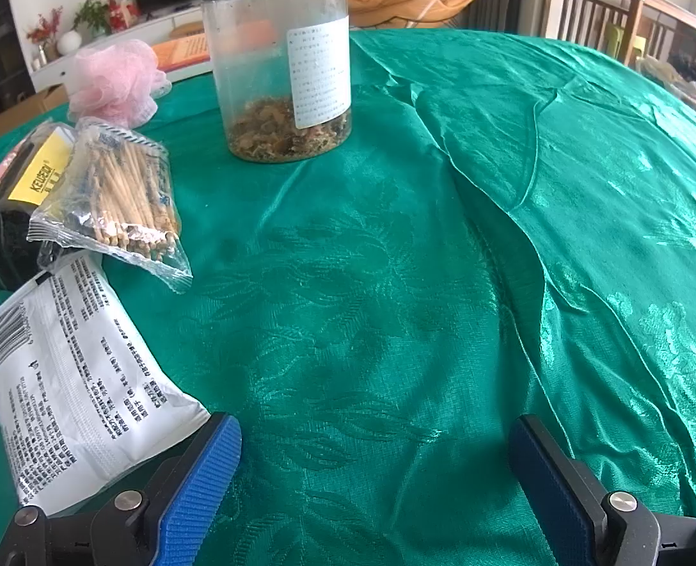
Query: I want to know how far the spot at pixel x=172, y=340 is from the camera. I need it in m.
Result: 0.136 metres.
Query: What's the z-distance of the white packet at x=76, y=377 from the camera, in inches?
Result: 4.3 inches.
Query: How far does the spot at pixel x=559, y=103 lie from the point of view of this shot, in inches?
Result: 10.9 inches.
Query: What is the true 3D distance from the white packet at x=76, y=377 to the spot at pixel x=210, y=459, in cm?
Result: 6.4 centimetres.
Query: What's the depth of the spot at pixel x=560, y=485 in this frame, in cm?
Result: 6.9 centimetres.
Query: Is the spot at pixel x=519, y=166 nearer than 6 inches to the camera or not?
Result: Nope.
